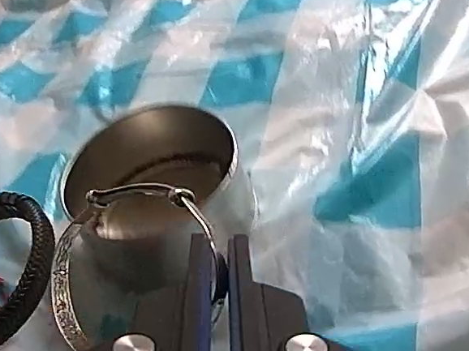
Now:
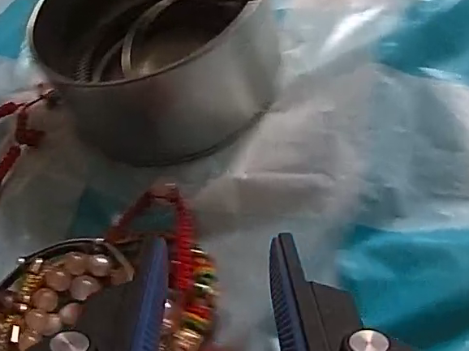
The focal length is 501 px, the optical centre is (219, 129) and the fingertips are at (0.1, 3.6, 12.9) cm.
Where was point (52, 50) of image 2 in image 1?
[77, 212]
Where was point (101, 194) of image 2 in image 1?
[117, 318]
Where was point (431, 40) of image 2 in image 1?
[356, 195]
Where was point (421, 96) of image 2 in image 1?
[348, 238]
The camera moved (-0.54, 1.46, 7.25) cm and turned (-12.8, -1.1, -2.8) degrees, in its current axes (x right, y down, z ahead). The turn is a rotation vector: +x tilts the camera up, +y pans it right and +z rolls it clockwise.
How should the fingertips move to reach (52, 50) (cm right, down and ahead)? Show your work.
In image 1: (77, 212)
Lens distortion: too large to triangulate
Estimated depth: about 19.7 cm
Right of the camera: about -6.9 cm
Down from the camera: about -3.3 cm
From the fingertips = (right, down, depth) - fingertips = (-6.9, -3.3, 19.7) - (0.1, 3.6, 12.9) = (-7.0, -6.9, 6.8) cm
Between the fingers? no
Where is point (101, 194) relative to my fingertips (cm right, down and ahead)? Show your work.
In image 1: (117, 318)
Lens distortion: too large to triangulate
Estimated depth: about 19.0 cm
Right of the camera = (x - centre x) * depth / focal length = (101 - 219) * 19.0 / 501 = -4.5 cm
Down from the camera = (y - centre y) * depth / focal length = (194 - 129) * 19.0 / 501 = 2.5 cm
From the fingertips = (right, down, depth) - fingertips = (-4.5, 2.5, 19.0) - (0.1, 3.6, 12.9) = (-4.6, -1.1, 6.1) cm
Between the fingers? no
